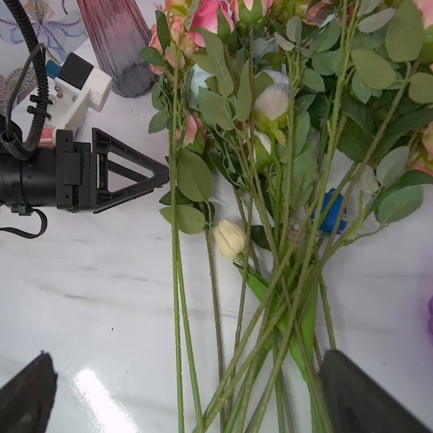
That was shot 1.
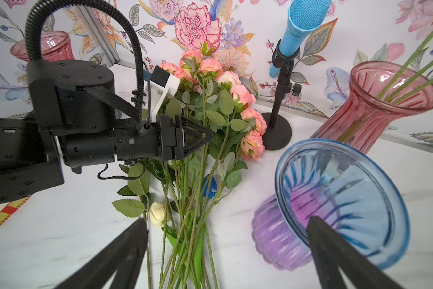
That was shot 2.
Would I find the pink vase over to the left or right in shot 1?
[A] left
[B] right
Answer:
A
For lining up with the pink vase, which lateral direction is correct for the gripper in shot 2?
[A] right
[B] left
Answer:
A
